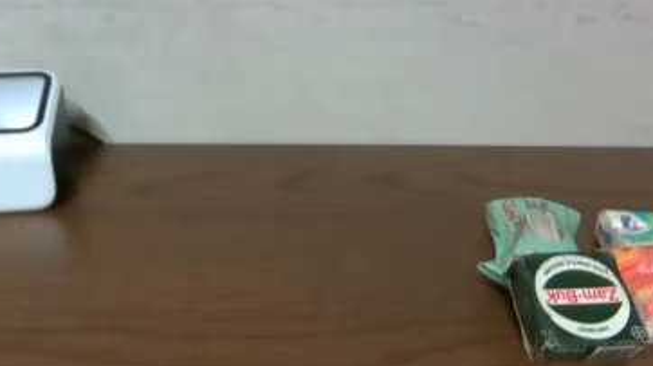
Distance of the teal packet near (534, 224) from the lens? Answer: 41.6 centimetres
teleop here, will the dark green Zam-Buk pack fit between the pads at 8.1 centimetres open? True or false? Answer: true
